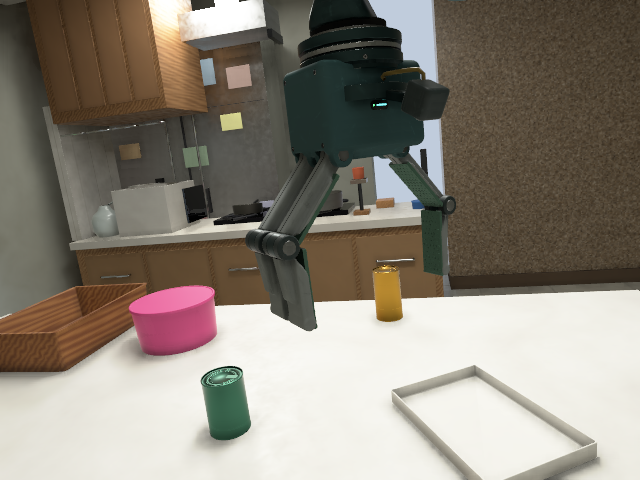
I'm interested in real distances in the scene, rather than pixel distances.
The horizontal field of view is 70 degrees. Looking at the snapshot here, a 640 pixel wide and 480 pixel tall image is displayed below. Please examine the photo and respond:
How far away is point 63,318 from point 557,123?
12.620ft

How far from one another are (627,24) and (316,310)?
367.3 cm

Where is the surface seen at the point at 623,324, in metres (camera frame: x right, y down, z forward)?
(0.819, 0.228, 1.240)

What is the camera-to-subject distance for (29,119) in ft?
12.675

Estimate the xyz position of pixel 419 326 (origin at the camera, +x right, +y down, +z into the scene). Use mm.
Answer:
(299, 260, 1380)

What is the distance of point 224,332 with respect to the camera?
4.955 feet

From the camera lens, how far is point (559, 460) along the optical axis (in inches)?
29.05

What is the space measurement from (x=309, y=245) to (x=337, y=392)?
91.75 inches

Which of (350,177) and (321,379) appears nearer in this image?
(321,379)

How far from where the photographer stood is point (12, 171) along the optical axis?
3668 mm

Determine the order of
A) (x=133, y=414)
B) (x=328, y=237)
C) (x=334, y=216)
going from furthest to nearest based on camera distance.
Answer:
(x=334, y=216), (x=328, y=237), (x=133, y=414)

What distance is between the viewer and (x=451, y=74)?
3928mm

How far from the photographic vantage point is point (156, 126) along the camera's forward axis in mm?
4313

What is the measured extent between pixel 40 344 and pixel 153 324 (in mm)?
323

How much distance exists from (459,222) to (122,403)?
356.6cm

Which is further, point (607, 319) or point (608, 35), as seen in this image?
point (608, 35)

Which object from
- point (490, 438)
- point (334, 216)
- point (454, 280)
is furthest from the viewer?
point (454, 280)

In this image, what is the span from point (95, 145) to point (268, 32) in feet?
6.144

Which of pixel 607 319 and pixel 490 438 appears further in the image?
pixel 607 319

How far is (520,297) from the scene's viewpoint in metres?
1.518

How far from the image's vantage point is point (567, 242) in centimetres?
403.0

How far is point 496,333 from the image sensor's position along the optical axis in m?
1.274

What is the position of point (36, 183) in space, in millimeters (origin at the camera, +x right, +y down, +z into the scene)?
(-2399, -478, 3889)
